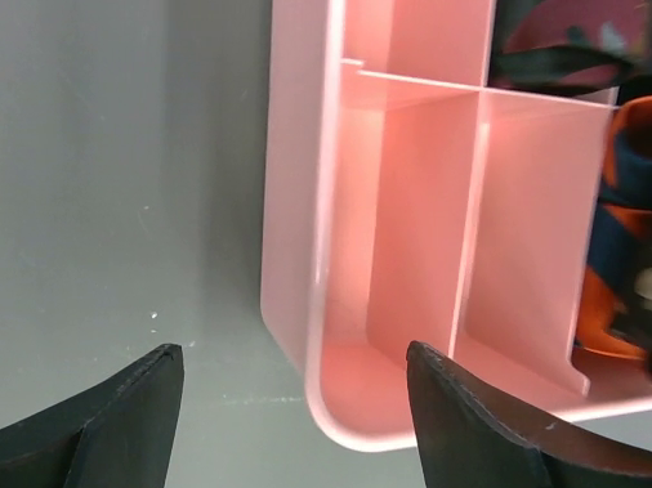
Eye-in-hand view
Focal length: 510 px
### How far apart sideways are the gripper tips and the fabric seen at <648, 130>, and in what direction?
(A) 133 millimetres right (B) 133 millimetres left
A

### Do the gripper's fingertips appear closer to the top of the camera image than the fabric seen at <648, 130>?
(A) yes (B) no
B

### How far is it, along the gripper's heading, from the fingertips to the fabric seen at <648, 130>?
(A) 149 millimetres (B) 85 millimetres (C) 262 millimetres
B

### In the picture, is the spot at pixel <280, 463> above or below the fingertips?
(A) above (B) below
B

